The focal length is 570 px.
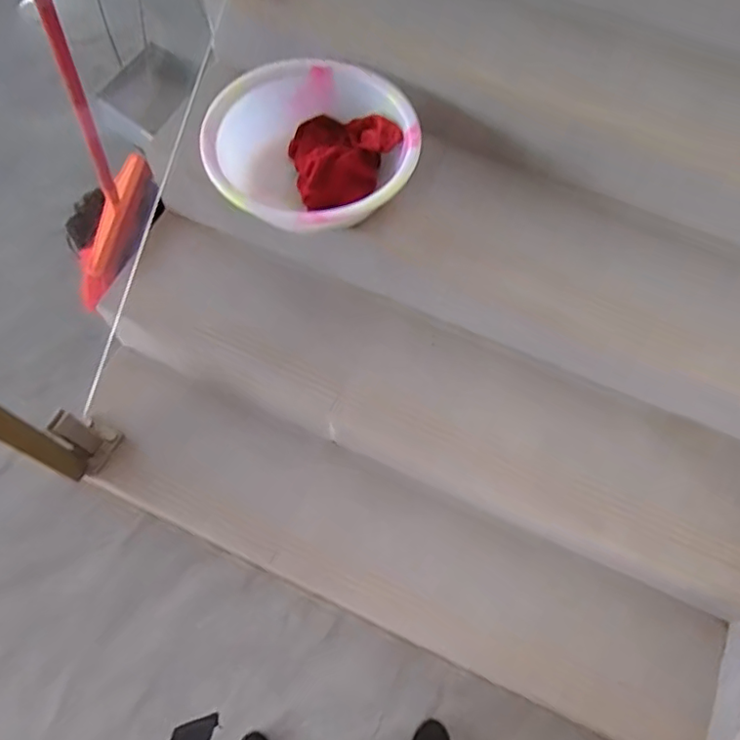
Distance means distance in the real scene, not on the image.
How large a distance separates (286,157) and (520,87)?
458 millimetres

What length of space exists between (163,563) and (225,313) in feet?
1.82

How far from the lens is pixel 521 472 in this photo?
111.7 cm

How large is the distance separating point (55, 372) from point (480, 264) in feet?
3.33

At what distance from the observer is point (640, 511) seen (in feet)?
3.44

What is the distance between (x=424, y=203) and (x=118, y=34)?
102.1 centimetres

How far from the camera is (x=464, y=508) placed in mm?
1115

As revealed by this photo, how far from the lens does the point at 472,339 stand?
1.14 m

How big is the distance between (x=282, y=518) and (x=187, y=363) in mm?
361

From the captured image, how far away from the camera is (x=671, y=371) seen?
1150mm

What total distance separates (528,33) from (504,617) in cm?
109.0

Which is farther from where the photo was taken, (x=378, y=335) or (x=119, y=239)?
(x=119, y=239)

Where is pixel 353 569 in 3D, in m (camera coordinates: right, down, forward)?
(-0.031, 0.383, 1.092)

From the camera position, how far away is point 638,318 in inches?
45.78

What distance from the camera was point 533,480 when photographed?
1.11 meters

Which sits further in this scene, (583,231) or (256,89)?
(583,231)

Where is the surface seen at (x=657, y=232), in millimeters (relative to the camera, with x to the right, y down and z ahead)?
(570, -272, 1131)

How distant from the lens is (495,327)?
3.784 feet

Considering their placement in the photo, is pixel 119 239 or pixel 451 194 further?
pixel 119 239

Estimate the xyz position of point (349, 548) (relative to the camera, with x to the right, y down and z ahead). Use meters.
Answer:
(-0.038, 0.343, 1.096)

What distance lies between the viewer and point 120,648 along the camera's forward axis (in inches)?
43.68
